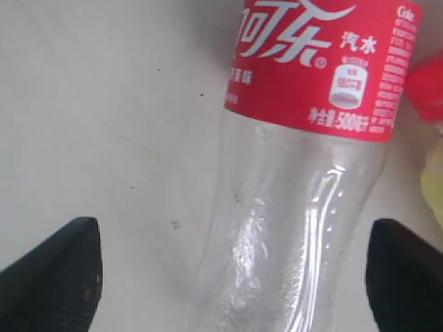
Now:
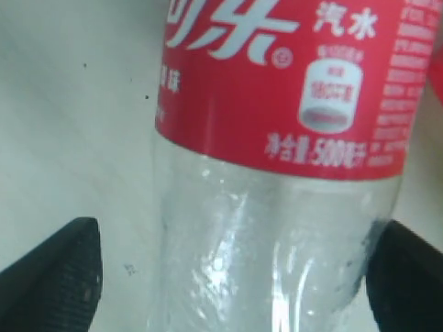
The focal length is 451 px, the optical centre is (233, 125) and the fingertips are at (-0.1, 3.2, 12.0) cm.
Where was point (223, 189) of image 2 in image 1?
[275, 145]
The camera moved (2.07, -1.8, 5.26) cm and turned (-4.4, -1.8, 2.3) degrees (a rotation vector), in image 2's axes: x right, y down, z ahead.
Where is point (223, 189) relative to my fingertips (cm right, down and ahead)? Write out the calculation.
In image 1: (275, 145)
Lens distortion: small
With the camera's turn undone = (275, 145) rotated by (4.4, 1.8, -2.3) degrees = (289, 108)
Shift in y = 108 - 189 = -81 px
Pixels from centre = 108 - 125 = -17 px
Depth = (focal length * move down - pixels from centre * move ahead) / shift = (451 * (-1.8) - (-17) * 5.26) / (-81) = (-811.8 - (-89.42)) / (-81) = -722.38 / (-81) = 8.9 cm
Right of the camera = (x - centre x) * depth / focal length = (223 - 233) * 8.9 / 451 = -0.2 cm
Down from the camera = (y - centre y) * depth / focal length = (189 - 125) * 8.9 / 451 = 1.3 cm
Offset = (right, down, depth) - fingertips = (-0.2, 1.3, 8.9) - (-0.1, 3.2, 12.0) = (-0.1, -1.9, -3.1) cm
If I closed now, would that point be between the fingertips? no
